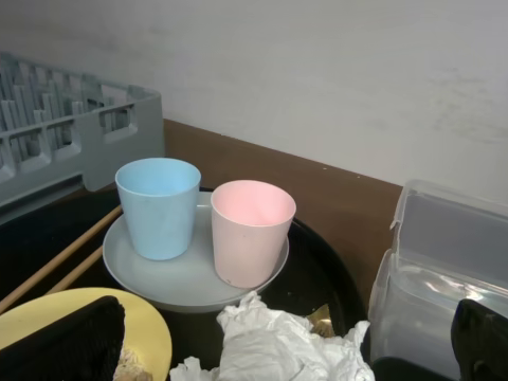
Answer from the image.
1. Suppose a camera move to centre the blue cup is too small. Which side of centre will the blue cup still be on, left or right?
left
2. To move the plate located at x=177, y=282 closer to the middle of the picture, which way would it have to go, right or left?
right
